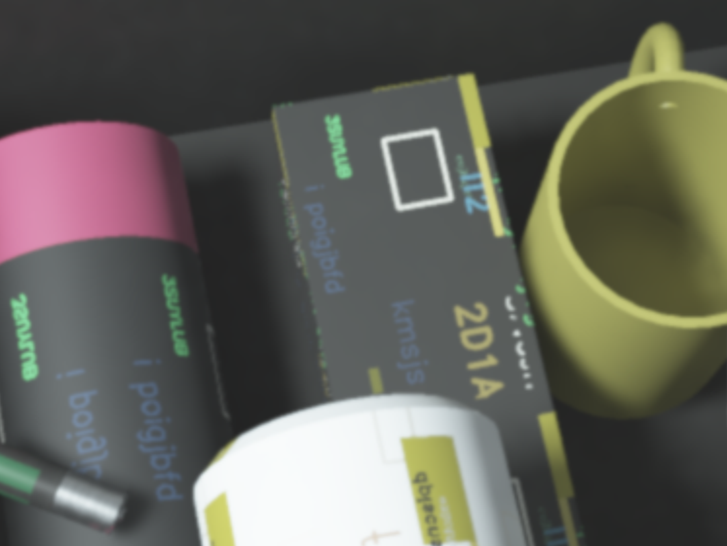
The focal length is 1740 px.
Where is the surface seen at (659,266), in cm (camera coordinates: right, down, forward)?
(11.0, -0.3, 64.5)

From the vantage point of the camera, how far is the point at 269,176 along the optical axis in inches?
25.80

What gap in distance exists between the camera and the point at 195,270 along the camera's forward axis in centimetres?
59.0

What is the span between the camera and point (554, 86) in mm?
671

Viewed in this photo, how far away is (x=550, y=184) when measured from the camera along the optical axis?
0.534m

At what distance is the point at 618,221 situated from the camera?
650 mm

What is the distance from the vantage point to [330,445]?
0.440m

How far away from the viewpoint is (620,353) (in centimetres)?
55.8

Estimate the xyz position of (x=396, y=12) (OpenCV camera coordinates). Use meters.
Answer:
(0.011, -0.089, 0.598)

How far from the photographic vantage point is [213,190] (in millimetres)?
653

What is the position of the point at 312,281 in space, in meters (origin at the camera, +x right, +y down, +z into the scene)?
(-0.016, 0.003, 0.562)

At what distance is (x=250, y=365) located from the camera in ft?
2.072
